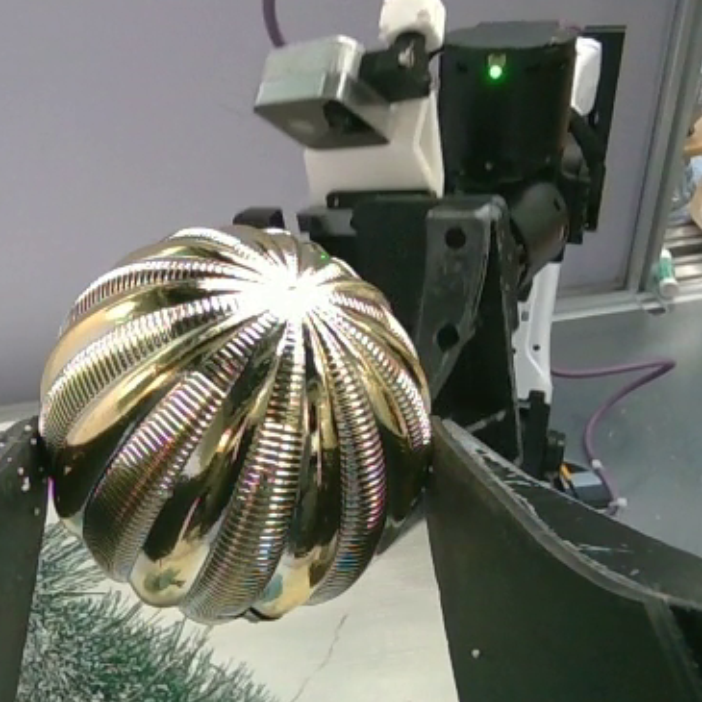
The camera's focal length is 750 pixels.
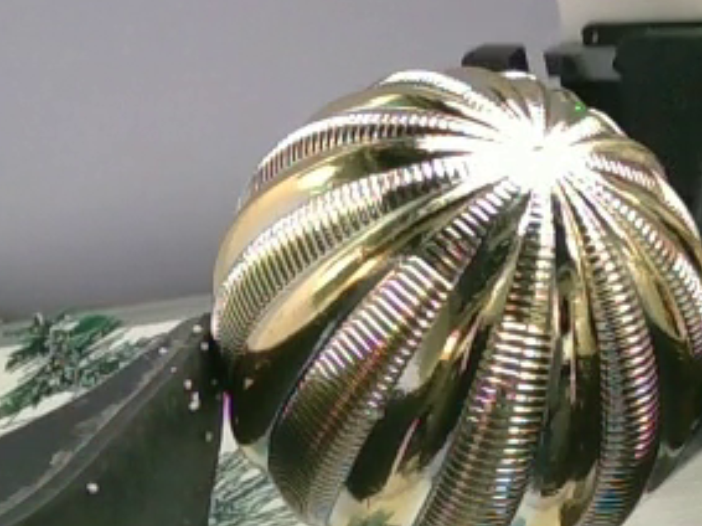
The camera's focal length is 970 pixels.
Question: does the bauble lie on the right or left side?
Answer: right

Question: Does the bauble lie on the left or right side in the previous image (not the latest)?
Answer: left

